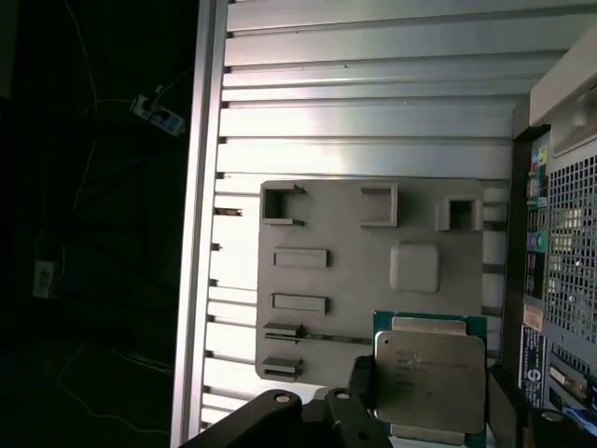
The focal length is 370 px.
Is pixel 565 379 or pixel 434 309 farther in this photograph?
pixel 434 309

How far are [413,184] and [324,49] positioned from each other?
16.2 cm

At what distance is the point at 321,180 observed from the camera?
0.360 m

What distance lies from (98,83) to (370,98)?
1431 millimetres

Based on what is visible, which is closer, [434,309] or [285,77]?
[434,309]

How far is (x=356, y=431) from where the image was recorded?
0.313 ft

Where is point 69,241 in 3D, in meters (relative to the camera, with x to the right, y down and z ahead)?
(-0.891, 0.040, 1.436)

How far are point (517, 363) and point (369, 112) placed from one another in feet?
0.835

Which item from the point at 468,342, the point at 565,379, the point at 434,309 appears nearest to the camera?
the point at 468,342

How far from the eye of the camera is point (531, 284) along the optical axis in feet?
0.956

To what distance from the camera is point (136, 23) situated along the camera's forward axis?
139.5 centimetres

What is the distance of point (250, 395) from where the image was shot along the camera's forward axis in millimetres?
372

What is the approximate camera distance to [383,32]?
1.164 ft

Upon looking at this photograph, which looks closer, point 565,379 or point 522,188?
point 565,379

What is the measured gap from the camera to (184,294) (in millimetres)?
387

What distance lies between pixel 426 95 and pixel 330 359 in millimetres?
264

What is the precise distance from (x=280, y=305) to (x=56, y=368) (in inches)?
58.88

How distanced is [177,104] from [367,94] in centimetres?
114.8

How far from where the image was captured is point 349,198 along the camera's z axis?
35.2cm

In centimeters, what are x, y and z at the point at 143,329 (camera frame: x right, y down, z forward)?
(-56.1, 35.7, 134.3)

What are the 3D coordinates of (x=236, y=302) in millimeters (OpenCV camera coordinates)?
(-62, 74, 380)

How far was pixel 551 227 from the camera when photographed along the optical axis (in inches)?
10.32

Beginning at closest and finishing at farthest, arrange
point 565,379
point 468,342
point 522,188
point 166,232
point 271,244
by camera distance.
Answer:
point 468,342 < point 565,379 < point 522,188 < point 271,244 < point 166,232
